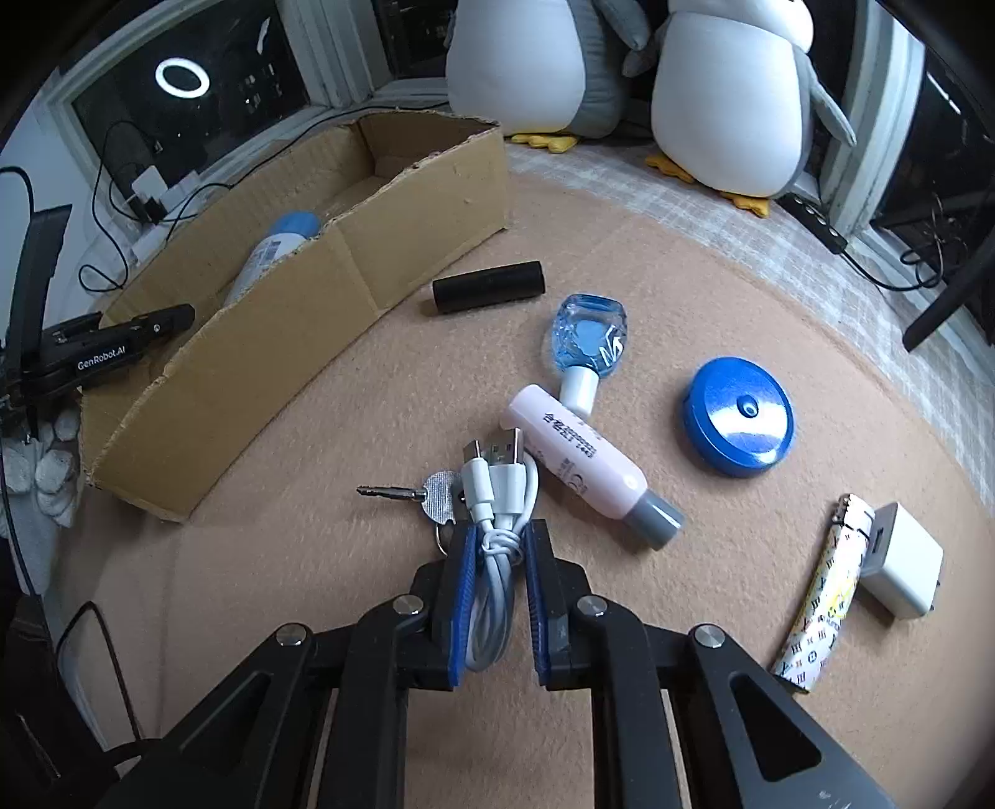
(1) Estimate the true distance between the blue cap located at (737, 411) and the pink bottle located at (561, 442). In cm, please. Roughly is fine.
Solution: ~7 cm.
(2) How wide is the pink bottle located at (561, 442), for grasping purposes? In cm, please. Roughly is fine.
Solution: ~2 cm.
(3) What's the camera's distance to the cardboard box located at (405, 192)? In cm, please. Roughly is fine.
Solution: ~13 cm.
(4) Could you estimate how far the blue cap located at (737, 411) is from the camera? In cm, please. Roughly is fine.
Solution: ~13 cm.
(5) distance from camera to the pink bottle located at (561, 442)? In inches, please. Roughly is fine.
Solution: ~5 in.
